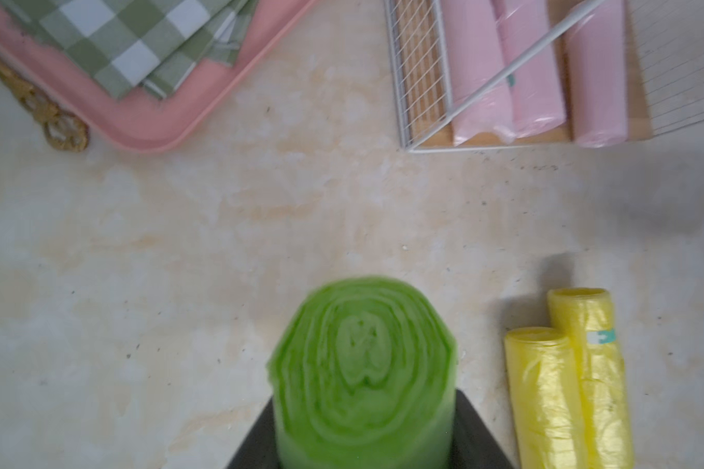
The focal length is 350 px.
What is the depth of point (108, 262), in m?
0.242
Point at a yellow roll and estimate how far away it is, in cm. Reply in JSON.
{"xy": [538, 347], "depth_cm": 28.0}
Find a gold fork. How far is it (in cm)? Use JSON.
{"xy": [64, 129], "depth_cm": 24.0}
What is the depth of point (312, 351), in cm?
7.7
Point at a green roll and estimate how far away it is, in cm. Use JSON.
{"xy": [362, 367], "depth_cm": 7.6}
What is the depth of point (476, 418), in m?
0.078
